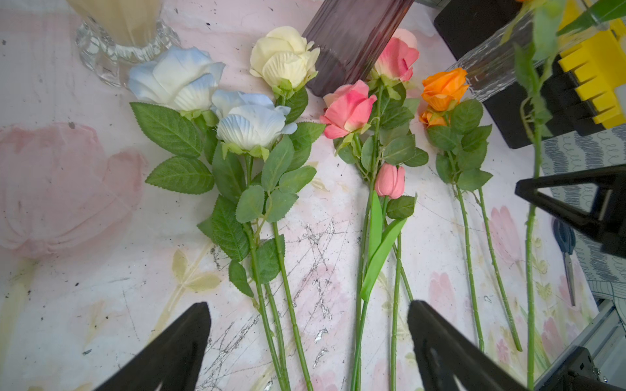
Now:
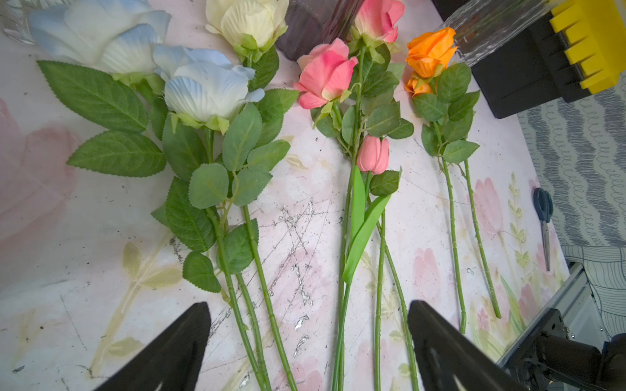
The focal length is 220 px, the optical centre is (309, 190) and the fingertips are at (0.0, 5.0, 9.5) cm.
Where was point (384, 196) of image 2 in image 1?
[400, 220]
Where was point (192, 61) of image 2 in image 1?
[244, 103]
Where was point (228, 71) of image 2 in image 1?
[272, 111]
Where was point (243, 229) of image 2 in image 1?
[271, 243]
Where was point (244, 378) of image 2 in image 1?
[267, 383]
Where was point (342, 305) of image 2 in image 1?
[359, 322]
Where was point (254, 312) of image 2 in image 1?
[279, 321]
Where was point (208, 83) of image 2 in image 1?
[255, 120]
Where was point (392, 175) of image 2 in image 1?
[408, 200]
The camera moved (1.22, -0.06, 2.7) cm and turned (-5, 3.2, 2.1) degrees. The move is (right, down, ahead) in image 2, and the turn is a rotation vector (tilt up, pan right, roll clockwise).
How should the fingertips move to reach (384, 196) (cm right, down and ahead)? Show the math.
Same point in image 1: (400, 220)
Lens distortion: small
Corrected for the turn = (400, 220) rotated by (5, -3.2, -2.1) degrees = (386, 197)
Disparity in x = 386 - 384 = 2 px, too small to triangulate
Estimated depth ≈ 26.5 cm
Right of the camera = (x - centre x) × depth / focal length = (384 - 309) × 26.5 / 220 = 9.0 cm
Down from the camera = (y - centre y) × depth / focal length = (196 - 190) × 26.5 / 220 = 0.7 cm
From the fingertips = (right, down, depth) - fingertips = (9.0, 0.7, 26.5) - (0.0, 5.0, 9.5) = (9.0, -4.3, 17.0) cm
Would closing now pinch that exact spot? no
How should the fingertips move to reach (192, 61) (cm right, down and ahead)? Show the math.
Same point in image 1: (244, 103)
Lens distortion: small
Corrected for the turn = (244, 103) rotated by (5, -3.2, -2.1) degrees = (224, 81)
Disparity in x = 224 - 192 = 32 px
Pixels from centre = 224 - 309 = -85 px
Depth = (focal length × move right - pixels from centre × move ahead) / disparity = (220 × 1.22 - (-85) × 2.7) / 32 = (268.4 - (-229.5)) / 32 = 497.9 / 32 = 15.6 cm
Right of the camera ≈ -8.3 cm
Down from the camera ≈ -8.6 cm
From the fingertips = (right, down, depth) - fingertips = (-8.3, -8.6, 15.6) - (0.0, 5.0, 9.5) = (-8.3, -13.6, 6.1) cm
Would closing now pinch that exact spot? no
